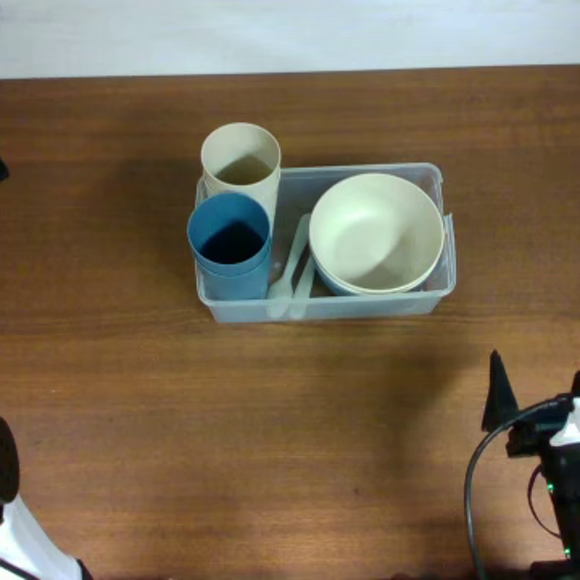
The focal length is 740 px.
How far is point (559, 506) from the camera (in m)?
0.66
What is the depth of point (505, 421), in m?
0.69
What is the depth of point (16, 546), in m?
0.56
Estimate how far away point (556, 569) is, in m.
0.70
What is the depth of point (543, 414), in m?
0.68
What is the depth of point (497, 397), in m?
0.69
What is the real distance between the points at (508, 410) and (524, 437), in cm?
2.8
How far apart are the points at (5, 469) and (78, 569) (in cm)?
22.1
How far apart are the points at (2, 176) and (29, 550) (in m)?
0.32
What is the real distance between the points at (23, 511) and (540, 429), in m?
0.46
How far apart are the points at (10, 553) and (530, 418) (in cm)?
45.7
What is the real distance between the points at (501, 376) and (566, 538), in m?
0.15
